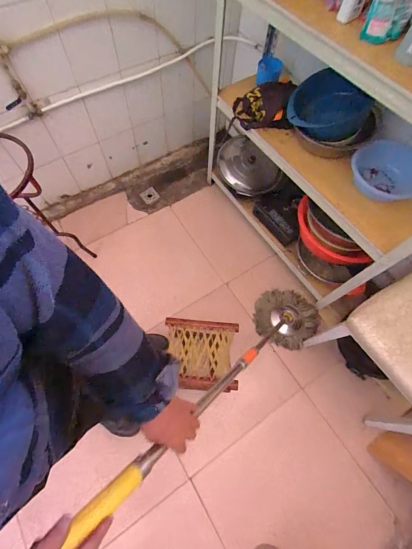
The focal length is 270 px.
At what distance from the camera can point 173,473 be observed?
113.3 centimetres

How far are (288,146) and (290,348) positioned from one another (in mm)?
893

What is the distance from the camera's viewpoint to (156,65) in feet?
3.901

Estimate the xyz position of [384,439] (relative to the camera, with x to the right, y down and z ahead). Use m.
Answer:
(0.718, 0.661, 1.169)

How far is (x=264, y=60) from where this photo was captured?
1119 millimetres

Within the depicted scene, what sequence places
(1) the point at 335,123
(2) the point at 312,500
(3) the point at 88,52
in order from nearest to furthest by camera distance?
1. (1) the point at 335,123
2. (3) the point at 88,52
3. (2) the point at 312,500

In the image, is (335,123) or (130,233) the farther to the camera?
(130,233)

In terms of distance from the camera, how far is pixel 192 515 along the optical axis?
1.066m

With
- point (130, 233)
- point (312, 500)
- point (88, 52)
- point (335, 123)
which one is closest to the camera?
point (335, 123)

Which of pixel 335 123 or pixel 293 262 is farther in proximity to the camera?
pixel 293 262

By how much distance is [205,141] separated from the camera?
5.380ft

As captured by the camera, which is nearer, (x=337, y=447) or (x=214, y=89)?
(x=214, y=89)

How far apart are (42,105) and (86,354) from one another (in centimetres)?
124.8

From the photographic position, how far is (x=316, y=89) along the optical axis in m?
0.862

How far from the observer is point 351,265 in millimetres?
1089

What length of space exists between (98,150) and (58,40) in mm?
509

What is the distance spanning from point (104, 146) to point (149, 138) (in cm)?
26.2

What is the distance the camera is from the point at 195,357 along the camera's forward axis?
1054mm

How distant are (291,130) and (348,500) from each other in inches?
56.93

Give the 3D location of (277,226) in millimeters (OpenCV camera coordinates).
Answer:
(354, -244, 1369)

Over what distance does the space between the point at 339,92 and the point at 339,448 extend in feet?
4.464

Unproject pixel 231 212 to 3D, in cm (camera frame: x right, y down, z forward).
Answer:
(14.2, -35.6, 152.6)

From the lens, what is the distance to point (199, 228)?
5.168 ft
